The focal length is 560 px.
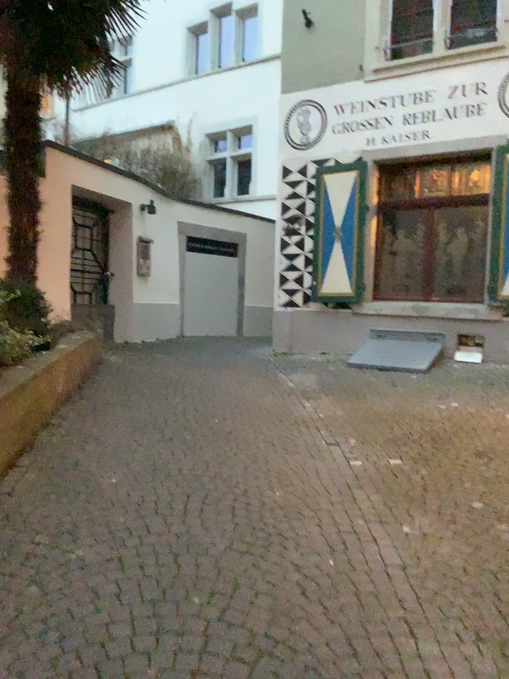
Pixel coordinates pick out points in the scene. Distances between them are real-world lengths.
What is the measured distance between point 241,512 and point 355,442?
1564 mm

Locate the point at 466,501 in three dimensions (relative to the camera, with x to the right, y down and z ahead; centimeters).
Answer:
(120, 95, 316)

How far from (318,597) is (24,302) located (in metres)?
3.43

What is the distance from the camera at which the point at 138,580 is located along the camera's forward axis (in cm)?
217

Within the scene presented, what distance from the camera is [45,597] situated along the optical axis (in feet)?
6.66

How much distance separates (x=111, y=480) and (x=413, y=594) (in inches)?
67.2

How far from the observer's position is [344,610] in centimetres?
212

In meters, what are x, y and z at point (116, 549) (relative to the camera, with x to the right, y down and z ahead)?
(-0.58, 0.93, 2.40)

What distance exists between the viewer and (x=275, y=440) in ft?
13.6

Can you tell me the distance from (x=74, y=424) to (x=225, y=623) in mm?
2506

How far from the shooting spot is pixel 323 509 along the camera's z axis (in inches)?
118

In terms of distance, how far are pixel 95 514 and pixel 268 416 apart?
2.30 metres

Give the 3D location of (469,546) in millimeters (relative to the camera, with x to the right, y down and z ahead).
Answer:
(1017, 1009, 2648)

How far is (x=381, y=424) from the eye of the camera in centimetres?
470

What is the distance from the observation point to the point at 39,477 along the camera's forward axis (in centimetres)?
310

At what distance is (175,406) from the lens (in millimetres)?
4938

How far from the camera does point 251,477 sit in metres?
3.36
